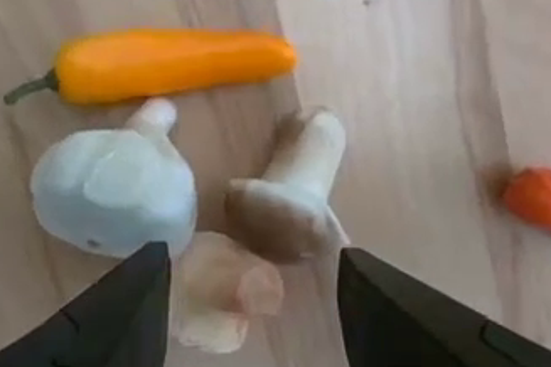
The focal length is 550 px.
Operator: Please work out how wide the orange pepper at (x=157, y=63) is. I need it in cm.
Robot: Roughly 1.5 cm.
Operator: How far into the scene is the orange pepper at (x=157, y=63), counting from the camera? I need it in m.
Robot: Roughly 0.124 m.
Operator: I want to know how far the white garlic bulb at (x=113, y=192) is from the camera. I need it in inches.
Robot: Roughly 4.2 in.
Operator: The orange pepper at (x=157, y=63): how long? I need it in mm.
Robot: Roughly 63 mm.
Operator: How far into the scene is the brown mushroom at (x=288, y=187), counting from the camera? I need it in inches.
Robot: Roughly 4.6 in.
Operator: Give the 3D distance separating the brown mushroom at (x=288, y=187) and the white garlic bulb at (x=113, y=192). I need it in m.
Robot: Roughly 0.037 m.
